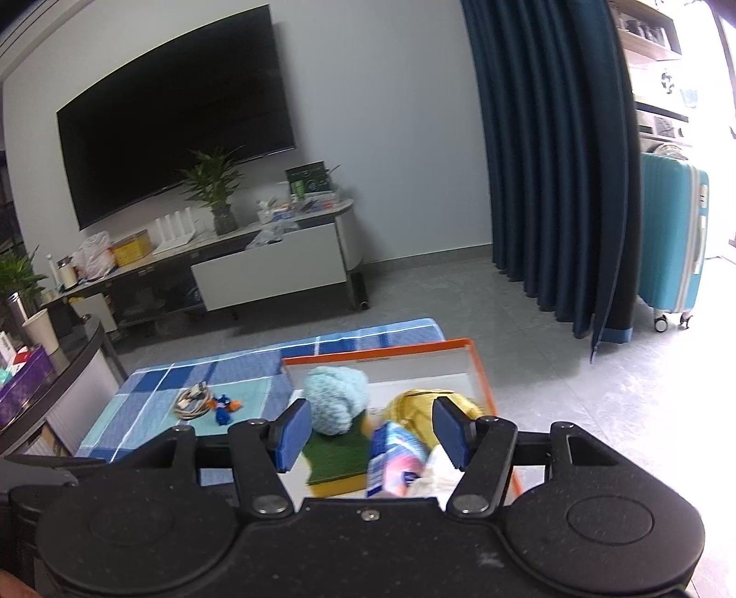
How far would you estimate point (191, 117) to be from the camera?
1.233m

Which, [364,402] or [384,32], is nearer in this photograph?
[364,402]

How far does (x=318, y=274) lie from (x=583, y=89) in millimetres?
1117

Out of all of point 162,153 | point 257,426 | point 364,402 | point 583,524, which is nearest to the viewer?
point 583,524

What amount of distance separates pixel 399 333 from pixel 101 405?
0.756m

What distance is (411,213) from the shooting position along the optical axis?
1.643 m

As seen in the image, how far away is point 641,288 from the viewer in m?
0.973

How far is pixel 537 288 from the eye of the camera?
1.278 metres

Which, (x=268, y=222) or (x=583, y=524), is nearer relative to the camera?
(x=583, y=524)

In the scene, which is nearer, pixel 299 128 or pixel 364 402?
pixel 364 402

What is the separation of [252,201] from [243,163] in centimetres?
19.9

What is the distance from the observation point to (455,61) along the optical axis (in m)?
1.255

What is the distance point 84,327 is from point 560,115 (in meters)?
1.502

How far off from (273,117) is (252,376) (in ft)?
4.332

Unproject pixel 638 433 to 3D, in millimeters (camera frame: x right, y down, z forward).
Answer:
(669, 277, 630)

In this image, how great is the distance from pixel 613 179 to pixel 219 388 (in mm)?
980

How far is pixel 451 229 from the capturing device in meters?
1.691

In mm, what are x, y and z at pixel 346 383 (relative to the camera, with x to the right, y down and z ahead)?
(-20, 51, 287)

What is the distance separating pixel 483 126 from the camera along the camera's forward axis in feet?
4.328

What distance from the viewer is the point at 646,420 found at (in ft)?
2.144

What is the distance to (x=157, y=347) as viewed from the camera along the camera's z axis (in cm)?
149.9

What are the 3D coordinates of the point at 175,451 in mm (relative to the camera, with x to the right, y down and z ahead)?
(-50, 33, 72)

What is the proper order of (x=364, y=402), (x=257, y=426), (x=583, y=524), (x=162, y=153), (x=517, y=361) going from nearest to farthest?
(x=583, y=524) < (x=257, y=426) < (x=364, y=402) < (x=517, y=361) < (x=162, y=153)
